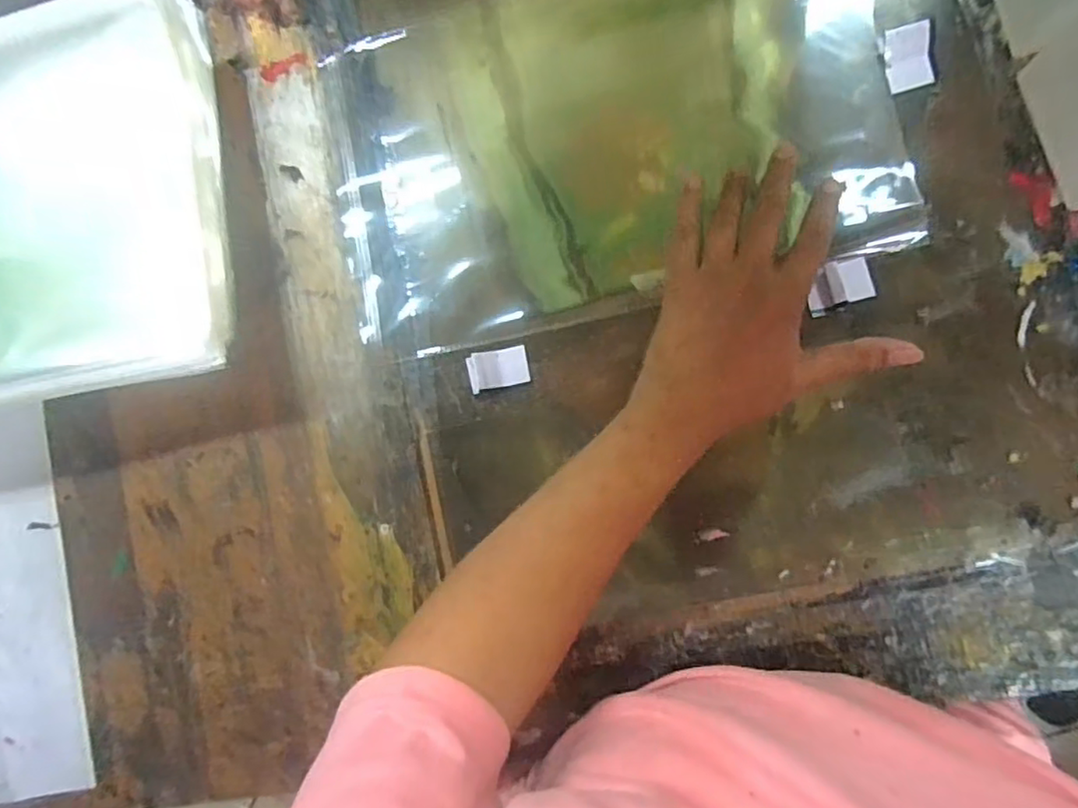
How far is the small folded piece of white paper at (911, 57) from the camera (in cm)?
39.8
